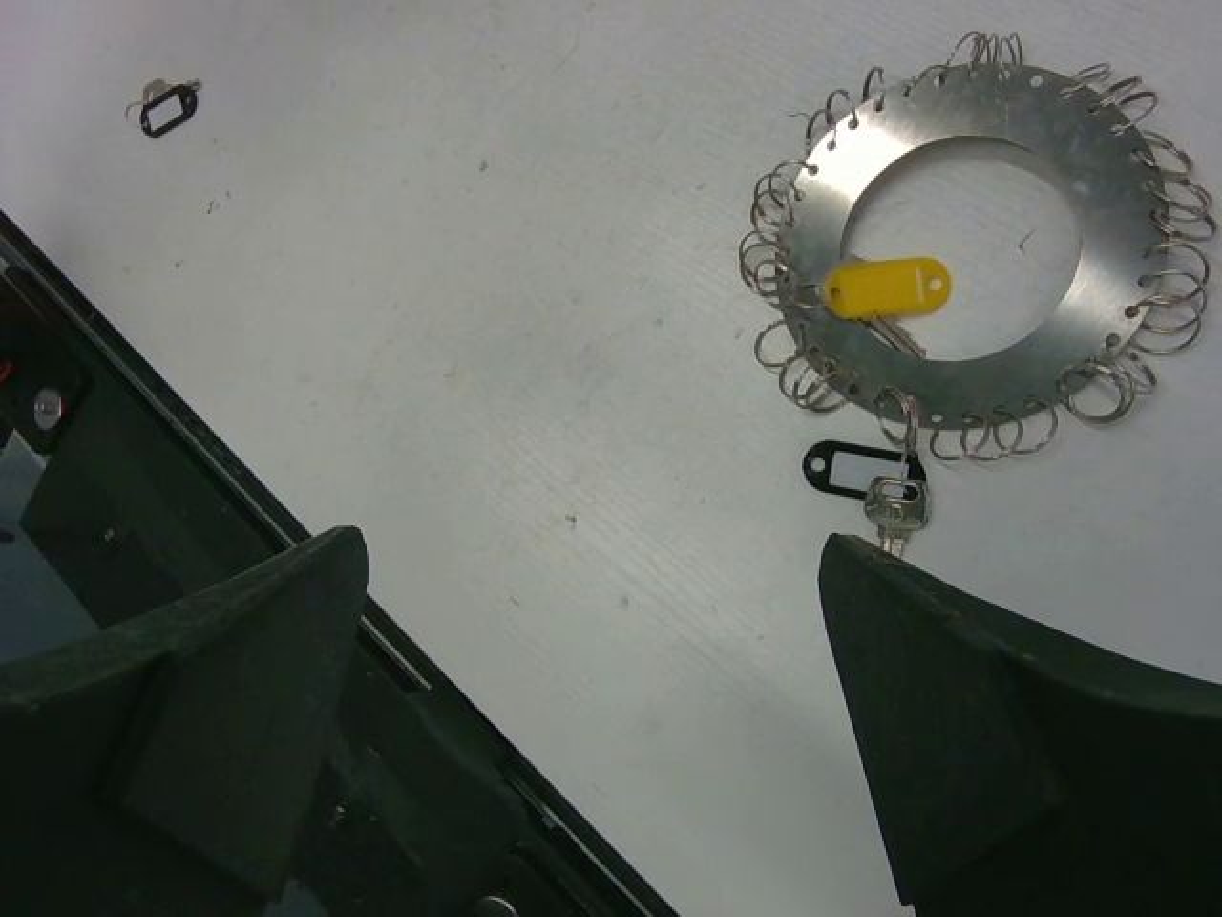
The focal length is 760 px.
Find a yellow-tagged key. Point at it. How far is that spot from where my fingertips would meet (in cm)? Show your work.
Where the fingertips would meet: pixel (592, 550), depth ≈ 14.9 cm
Yellow-tagged key: pixel (909, 285), depth ≈ 30.0 cm
Ahead = object depth - fingertip depth = 30.0 - 14.9 = 15.1 cm
Right of the fingertips ≈ 12.4 cm
Down from the fingertips ≈ -8.7 cm
Distance = √(ahead² + right² + down²) = √(15.1² + 12.4² + (-8.7)²) = 21.4 cm
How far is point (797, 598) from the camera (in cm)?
31.8
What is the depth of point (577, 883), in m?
0.35
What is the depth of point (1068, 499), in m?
0.28
